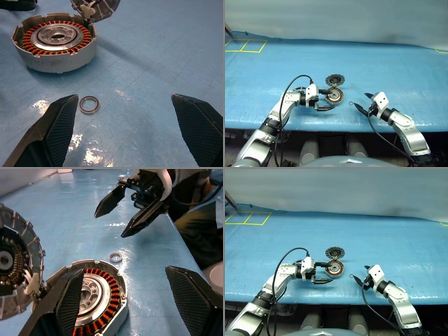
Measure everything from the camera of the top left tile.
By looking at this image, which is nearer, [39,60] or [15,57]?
[39,60]

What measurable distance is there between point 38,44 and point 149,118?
0.486 ft

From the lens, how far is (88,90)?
6.22 inches

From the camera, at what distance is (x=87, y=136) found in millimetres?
127

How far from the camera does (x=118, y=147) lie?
0.123 m

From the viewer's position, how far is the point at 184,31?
25.9cm

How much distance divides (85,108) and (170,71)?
4.88 inches

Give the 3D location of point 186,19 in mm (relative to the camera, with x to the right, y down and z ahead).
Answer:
(164, -136, 292)

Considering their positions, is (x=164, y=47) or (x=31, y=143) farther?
(x=164, y=47)

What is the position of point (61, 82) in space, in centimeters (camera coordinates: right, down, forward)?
(-5.7, -0.1, 16.2)

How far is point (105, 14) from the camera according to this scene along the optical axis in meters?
0.167

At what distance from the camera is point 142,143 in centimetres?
12.6

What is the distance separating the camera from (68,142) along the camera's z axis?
0.083m

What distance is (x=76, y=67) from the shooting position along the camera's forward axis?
0.162 m

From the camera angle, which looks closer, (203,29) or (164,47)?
(164,47)

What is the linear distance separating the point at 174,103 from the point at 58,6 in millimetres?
292

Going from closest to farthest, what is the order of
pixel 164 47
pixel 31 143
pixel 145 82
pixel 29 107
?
pixel 31 143 → pixel 29 107 → pixel 145 82 → pixel 164 47

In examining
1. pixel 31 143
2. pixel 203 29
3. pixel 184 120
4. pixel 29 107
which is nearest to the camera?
pixel 31 143

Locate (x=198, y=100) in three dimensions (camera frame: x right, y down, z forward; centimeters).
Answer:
(5.1, 1.0, 7.9)

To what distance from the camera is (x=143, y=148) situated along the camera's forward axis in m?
0.124

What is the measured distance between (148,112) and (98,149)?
0.063 m

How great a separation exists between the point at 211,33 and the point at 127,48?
0.599ft

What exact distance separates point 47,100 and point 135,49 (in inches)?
5.59
